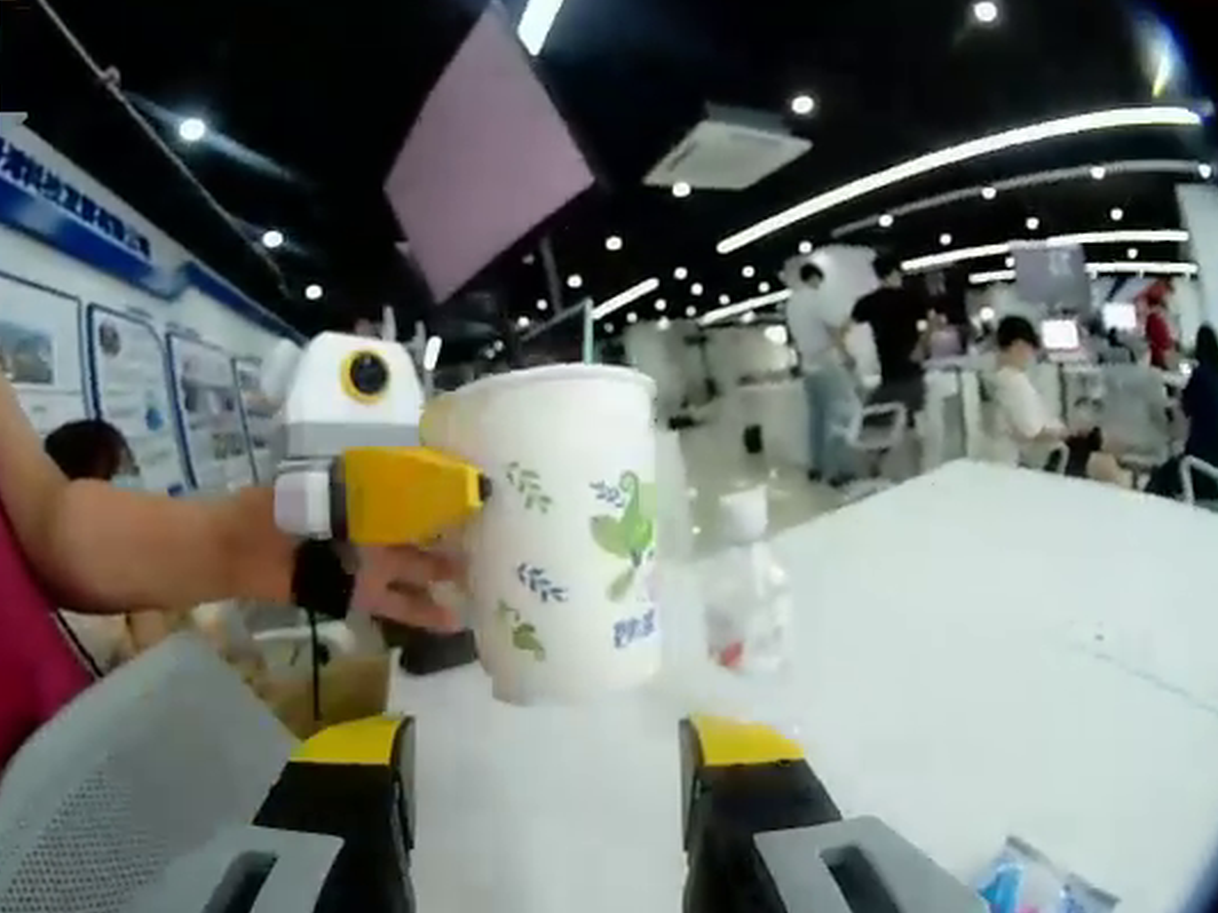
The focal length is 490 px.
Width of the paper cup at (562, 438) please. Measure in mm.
48 mm
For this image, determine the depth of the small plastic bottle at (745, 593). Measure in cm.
28.4 cm
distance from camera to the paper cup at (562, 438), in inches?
4.3 in
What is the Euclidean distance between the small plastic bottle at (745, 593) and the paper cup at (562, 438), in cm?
22.5 cm
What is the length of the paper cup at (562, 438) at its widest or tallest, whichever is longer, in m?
0.080 m
